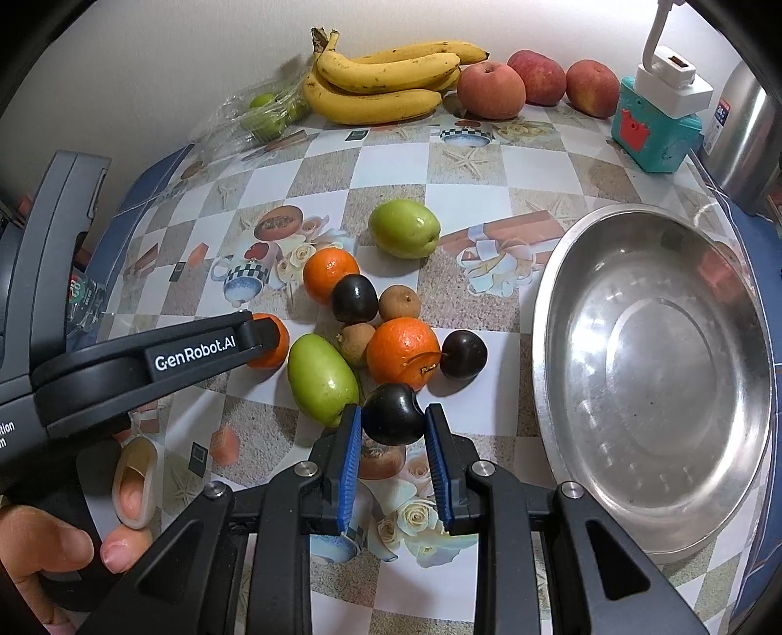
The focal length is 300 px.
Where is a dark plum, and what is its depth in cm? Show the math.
Pixel: (392, 413)
Edges: (391, 383), (394, 446)
Size in pixels = sqrt((394 - 391)**2 + (446 - 383)**2) = 63 px
Actual size ~ 2.6 cm
Depth = focal length * actual size / size in pixels = 300 * 2.6 / 63 = 12.4 cm
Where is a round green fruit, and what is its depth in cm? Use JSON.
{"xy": [404, 228], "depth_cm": 17.6}
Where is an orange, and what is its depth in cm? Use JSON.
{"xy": [402, 349], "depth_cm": 14.8}
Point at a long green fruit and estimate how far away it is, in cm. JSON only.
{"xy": [321, 379], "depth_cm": 15.5}
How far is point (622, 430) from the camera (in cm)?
13.7
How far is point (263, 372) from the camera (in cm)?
20.2
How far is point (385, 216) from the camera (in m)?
0.182
